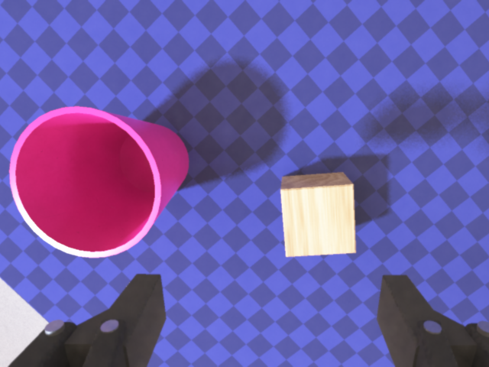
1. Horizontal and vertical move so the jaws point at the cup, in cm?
In the plane at right angles to the fingers, the tool must move to align with the cup by 12.3 centimeters left and 0.1 centimeters up.
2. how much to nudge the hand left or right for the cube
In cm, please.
The side-to-side move that centers the gripper on the cube is 3.0 centimeters right.
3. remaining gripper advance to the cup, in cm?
Depth-wise, along the approach, the cup lies in front of the fingers by 12.5 centimeters.
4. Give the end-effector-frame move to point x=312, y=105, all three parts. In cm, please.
The displacement from the fingertips to point x=312, y=105 in the end-effector frame is 3.0 centimeters right, 4.6 centimeters up and 16.1 centimeters forward.
